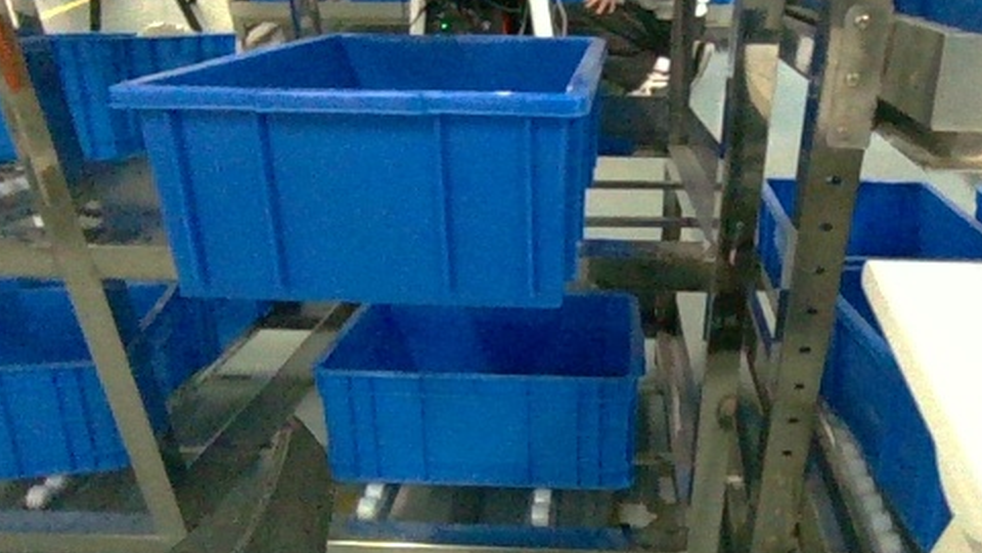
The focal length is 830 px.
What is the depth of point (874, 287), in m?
0.669
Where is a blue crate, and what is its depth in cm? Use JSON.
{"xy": [440, 396], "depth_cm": 103.0}
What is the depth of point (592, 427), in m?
1.043
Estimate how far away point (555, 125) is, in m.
0.595
